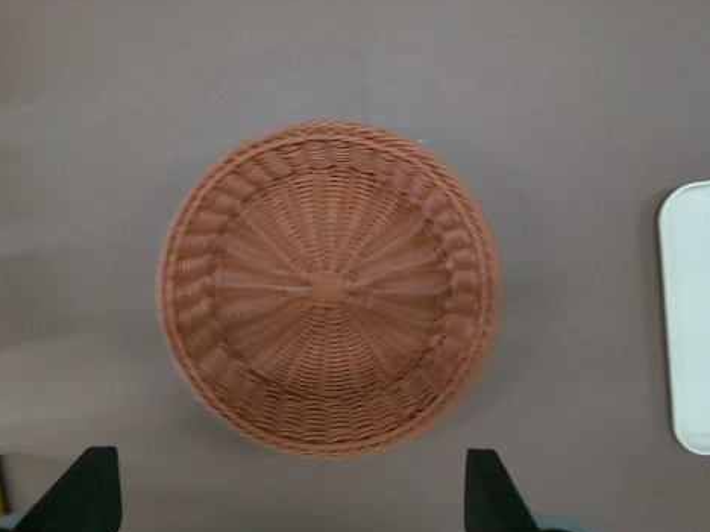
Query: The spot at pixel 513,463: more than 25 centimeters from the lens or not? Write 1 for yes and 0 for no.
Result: 1
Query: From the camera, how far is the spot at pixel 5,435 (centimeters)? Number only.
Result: 56.9
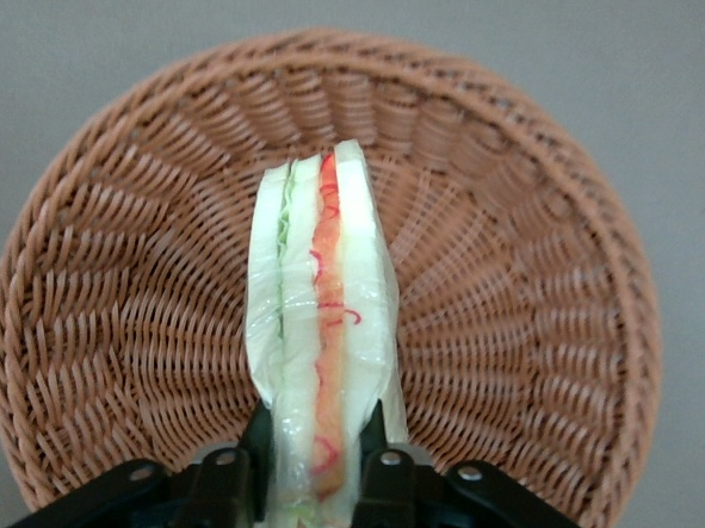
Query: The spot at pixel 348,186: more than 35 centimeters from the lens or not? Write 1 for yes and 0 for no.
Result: 0
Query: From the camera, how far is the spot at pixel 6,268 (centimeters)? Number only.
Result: 19.6
